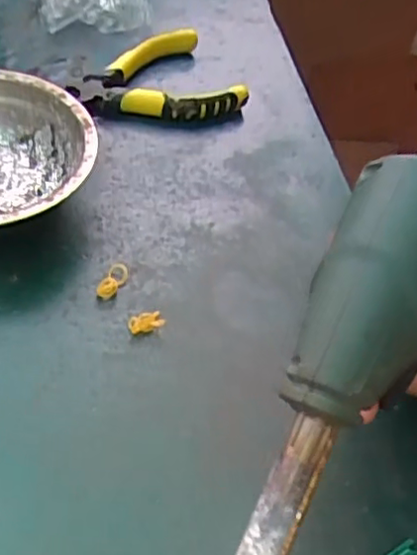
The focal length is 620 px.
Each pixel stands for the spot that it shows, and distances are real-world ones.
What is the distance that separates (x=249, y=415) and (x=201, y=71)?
264 mm

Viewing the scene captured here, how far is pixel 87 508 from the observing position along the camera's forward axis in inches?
10.05

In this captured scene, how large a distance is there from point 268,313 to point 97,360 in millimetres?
94

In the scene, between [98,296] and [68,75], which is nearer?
[98,296]

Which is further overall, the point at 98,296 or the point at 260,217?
the point at 260,217

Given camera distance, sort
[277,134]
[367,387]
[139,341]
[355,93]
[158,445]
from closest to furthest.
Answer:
[367,387] → [158,445] → [139,341] → [277,134] → [355,93]

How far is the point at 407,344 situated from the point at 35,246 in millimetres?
217

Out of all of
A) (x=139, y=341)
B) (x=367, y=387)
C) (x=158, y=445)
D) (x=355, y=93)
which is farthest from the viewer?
(x=355, y=93)

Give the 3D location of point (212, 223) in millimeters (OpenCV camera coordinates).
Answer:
(1, -31, 372)

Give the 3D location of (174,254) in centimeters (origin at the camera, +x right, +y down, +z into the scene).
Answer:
(-2.0, -1.2, 35.5)

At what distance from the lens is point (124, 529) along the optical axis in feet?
0.823

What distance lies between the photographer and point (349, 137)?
3.131 ft

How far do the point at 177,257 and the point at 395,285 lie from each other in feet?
0.572

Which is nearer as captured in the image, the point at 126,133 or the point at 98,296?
the point at 98,296

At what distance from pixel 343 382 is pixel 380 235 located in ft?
0.154

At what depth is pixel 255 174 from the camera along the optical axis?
403mm

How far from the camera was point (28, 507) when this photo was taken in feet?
0.827

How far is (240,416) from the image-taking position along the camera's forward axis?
292 millimetres

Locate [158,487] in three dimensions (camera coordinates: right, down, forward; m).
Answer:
(-0.022, 0.094, 0.267)

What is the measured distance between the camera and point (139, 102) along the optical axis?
416 mm

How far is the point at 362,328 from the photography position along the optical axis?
0.195 m

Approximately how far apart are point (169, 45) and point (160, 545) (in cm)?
33.8

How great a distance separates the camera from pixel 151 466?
27.3 centimetres
